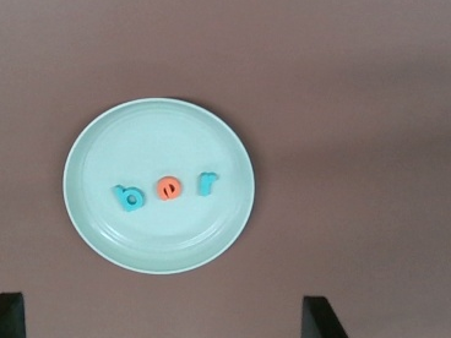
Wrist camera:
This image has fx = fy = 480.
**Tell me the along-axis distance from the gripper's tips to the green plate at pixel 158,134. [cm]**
34.0

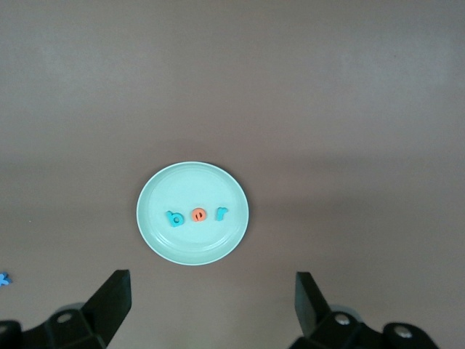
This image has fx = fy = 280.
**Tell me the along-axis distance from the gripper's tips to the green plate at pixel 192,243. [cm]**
36.3

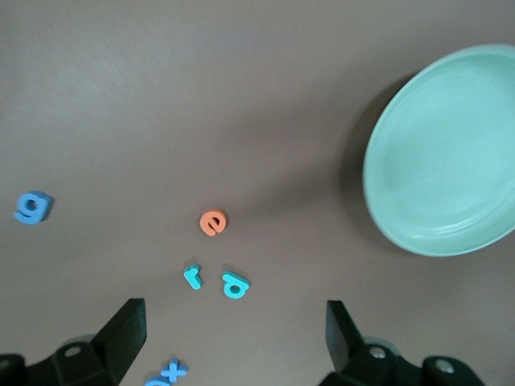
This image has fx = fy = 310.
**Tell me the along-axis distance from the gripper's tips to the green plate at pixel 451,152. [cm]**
15.5

